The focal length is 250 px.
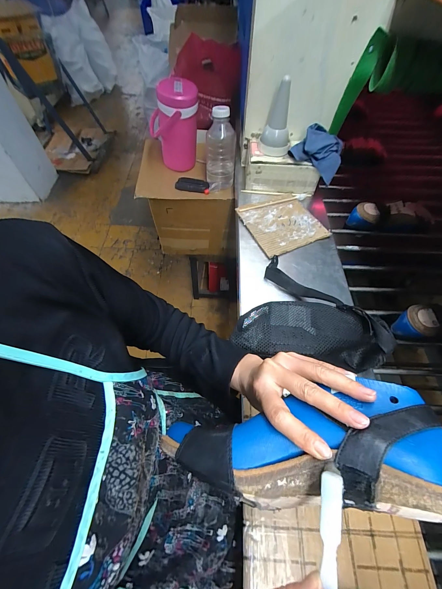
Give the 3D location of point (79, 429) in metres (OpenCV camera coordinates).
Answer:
(-0.106, 0.102, 0.186)

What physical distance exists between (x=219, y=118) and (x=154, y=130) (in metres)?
0.232

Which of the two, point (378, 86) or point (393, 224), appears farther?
point (393, 224)

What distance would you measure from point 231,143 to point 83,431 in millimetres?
806

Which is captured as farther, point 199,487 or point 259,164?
point 259,164

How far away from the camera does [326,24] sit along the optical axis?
51.1 cm

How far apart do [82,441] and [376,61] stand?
0.859m

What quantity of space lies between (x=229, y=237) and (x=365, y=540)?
86.2 cm

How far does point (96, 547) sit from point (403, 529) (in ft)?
1.251

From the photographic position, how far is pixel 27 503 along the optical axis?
14.5cm

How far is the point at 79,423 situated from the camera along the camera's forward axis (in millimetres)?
187

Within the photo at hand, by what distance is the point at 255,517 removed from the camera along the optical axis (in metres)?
0.331

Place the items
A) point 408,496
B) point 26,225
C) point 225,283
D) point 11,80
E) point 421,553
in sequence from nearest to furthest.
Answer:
1. point 408,496
2. point 26,225
3. point 421,553
4. point 225,283
5. point 11,80

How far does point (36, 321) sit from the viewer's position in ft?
0.586

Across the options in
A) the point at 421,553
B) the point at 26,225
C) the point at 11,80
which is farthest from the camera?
the point at 11,80

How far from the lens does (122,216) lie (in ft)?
5.872

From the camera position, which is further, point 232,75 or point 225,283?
point 225,283

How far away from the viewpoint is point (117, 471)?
207 mm

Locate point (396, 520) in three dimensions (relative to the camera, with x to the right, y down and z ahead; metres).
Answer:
(0.234, 0.301, 0.329)

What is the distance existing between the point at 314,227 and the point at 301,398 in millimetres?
505

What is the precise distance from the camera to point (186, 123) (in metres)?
0.742

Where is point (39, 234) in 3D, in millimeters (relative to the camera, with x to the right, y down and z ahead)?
(-144, -48, 196)

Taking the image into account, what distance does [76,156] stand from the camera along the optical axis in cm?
207.1
